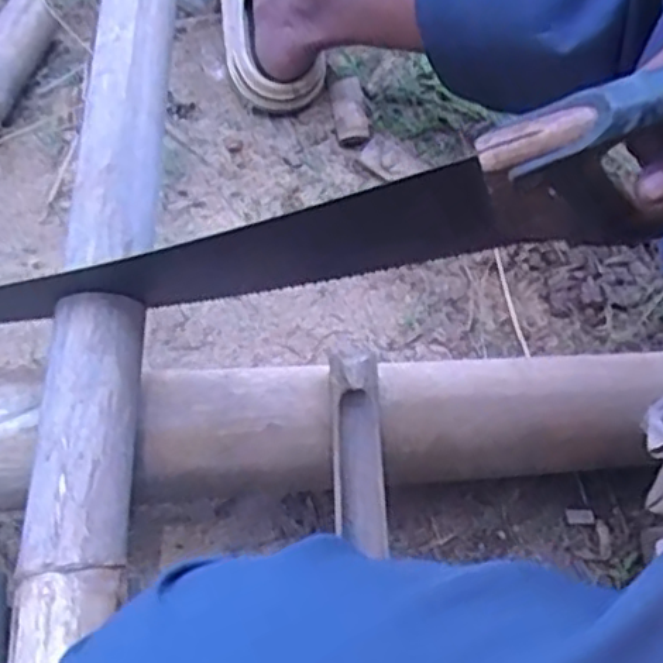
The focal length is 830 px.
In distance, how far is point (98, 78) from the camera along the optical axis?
0.555m

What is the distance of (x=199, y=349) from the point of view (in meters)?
0.679

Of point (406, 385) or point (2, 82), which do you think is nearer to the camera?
point (406, 385)

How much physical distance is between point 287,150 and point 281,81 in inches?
2.44

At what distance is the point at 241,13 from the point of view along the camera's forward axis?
0.758 metres

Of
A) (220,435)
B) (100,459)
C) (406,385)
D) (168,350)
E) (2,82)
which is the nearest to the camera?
(100,459)

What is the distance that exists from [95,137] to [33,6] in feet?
1.152

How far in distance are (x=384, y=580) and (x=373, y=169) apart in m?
0.609

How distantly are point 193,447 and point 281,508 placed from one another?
130mm

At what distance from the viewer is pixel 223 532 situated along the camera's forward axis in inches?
24.44

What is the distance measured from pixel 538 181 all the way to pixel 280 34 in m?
0.395

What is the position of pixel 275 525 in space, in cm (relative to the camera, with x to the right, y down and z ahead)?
(-4.3, 14.8, 62.8)

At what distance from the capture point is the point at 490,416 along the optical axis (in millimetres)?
588

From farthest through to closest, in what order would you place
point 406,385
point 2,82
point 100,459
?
point 2,82
point 406,385
point 100,459

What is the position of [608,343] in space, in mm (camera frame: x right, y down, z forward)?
(237, 10, 731)

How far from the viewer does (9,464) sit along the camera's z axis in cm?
49.9

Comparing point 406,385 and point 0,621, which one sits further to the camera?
point 406,385

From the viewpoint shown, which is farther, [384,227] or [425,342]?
[425,342]

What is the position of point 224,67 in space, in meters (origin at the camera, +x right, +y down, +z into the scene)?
(-0.104, -0.257, 0.801)

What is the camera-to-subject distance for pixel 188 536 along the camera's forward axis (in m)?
0.617

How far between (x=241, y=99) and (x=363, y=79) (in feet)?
0.393

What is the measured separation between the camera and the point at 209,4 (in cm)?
84.5

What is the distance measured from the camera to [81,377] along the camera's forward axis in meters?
0.466
